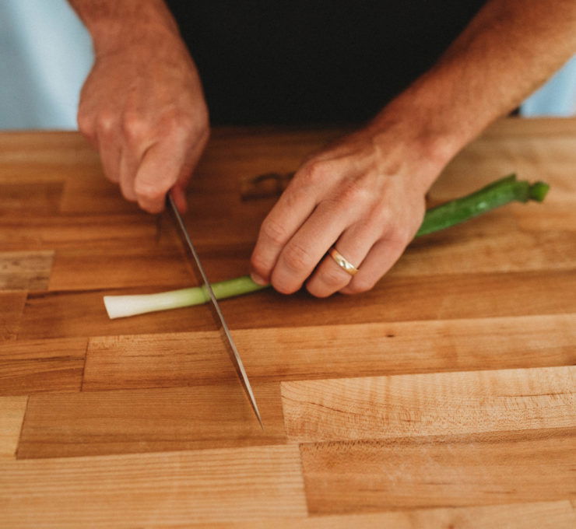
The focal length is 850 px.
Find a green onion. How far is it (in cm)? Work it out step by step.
Position in the image: (247, 286)
Edges: (110, 317), (546, 183)
Size in pixels = √((546 − 110)² + (317 − 183)²) = 456 px
Actual size ≈ 29.8 cm
Depth = focal length × actual size ÷ size in pixels = 850 × 29.8 ÷ 456 = 55.5 cm
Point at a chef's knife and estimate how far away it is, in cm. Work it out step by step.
Position in the image: (216, 307)
Edges: (169, 193), (262, 429)
Size in pixels = √((262 − 169)² + (429 − 193)²) = 254 px
Actual size ≈ 14.6 cm
Depth = focal length × actual size ÷ size in pixels = 850 × 14.6 ÷ 254 = 48.9 cm
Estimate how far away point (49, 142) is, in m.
0.624
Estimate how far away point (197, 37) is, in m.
0.661
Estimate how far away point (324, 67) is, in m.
0.654
